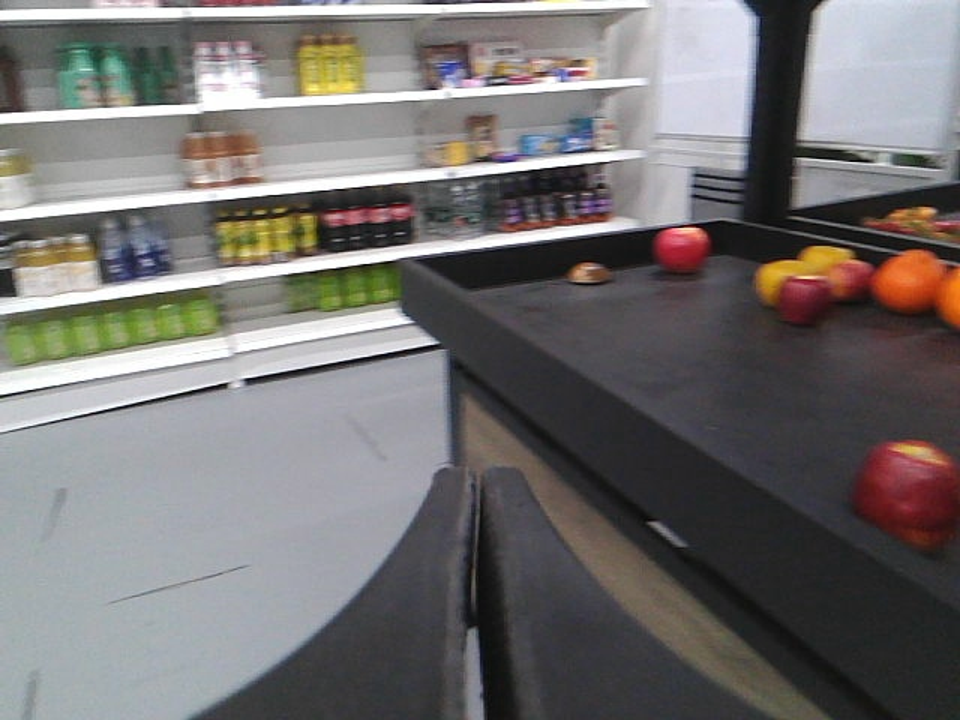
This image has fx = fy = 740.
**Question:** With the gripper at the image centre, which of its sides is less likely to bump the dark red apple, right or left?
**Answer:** left

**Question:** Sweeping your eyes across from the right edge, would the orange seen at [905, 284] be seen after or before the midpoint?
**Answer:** before

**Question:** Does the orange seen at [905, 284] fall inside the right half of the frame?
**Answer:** yes

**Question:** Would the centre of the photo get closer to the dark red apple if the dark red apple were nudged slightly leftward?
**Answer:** yes

